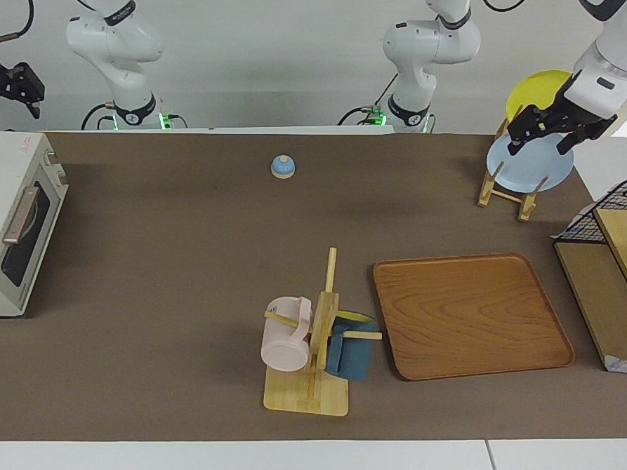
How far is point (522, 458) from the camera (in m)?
0.776
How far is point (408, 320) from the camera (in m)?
0.916
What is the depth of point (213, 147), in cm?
121.1
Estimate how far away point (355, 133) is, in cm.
125.2
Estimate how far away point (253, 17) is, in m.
1.609
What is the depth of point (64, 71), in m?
1.757
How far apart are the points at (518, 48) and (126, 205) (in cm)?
166.6
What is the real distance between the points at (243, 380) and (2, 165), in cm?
65.6
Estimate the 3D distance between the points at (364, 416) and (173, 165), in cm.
76.6
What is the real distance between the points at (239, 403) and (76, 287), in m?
0.441
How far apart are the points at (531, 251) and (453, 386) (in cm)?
40.9
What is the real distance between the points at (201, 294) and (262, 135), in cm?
51.6
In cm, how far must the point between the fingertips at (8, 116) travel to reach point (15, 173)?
19.7
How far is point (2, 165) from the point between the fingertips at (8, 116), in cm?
21.5
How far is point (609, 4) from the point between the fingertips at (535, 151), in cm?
26.9
